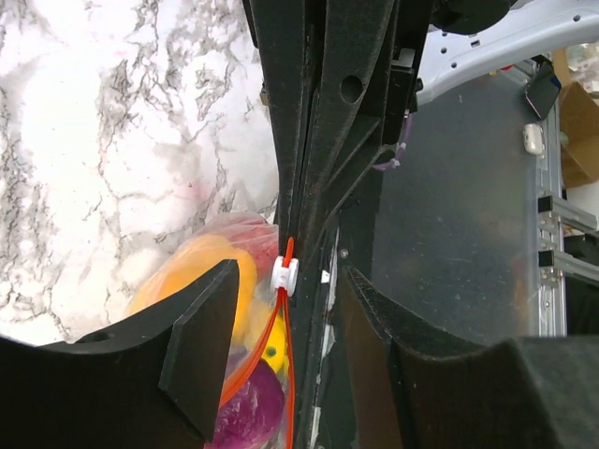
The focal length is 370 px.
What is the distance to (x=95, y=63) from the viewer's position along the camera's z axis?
1.277ft

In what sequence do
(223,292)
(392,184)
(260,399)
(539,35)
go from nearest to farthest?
(223,292) → (260,399) → (539,35) → (392,184)

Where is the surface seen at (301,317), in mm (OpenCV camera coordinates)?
(0, 109, 450)

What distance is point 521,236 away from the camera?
677 mm

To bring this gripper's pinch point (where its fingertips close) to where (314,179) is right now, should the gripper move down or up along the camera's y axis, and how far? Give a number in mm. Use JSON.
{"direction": "up", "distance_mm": 39}

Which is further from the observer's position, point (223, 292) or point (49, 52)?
point (49, 52)

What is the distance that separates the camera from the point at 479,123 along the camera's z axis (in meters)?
0.673

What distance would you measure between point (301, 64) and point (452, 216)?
20.89 inches

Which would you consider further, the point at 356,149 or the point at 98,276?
the point at 98,276

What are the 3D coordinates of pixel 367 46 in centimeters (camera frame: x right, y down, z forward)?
(2.2, -6.1, 12.1)

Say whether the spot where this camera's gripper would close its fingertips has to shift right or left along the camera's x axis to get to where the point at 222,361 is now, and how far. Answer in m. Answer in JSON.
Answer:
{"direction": "left", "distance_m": 0.021}

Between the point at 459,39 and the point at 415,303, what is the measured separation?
342mm

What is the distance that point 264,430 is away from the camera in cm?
22.6

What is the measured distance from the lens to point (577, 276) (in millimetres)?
710

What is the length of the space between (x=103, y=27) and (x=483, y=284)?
643mm

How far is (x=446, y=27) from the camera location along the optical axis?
231 millimetres

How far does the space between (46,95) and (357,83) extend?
0.369 m

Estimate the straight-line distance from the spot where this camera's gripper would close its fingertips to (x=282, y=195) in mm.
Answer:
33

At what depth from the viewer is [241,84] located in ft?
1.527

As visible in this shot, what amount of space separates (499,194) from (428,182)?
17.8 centimetres

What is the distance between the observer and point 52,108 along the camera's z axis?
1.192 feet

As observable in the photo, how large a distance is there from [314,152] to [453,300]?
1.654 feet

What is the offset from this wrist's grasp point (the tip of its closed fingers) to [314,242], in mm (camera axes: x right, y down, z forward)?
(12, -13, 16)

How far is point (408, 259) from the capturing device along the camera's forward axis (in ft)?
1.772

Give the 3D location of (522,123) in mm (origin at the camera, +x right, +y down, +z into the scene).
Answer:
(448, -213, 737)

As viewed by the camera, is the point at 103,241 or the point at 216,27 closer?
the point at 103,241

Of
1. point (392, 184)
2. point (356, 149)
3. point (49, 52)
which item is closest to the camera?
point (356, 149)
